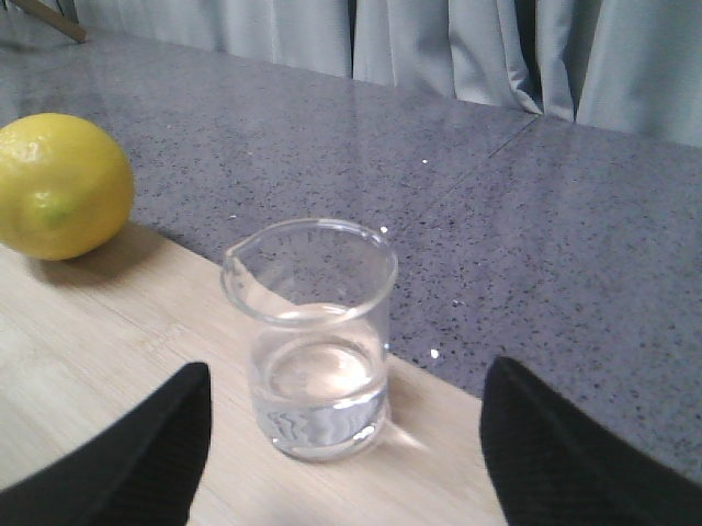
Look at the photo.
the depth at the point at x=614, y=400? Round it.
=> 21 centimeters
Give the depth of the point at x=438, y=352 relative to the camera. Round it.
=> 23 centimeters
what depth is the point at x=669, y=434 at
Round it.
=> 19 centimeters
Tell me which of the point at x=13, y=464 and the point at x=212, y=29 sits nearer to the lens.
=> the point at x=13, y=464
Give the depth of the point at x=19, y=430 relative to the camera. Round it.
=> 18 centimeters
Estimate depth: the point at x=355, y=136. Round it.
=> 43 centimeters
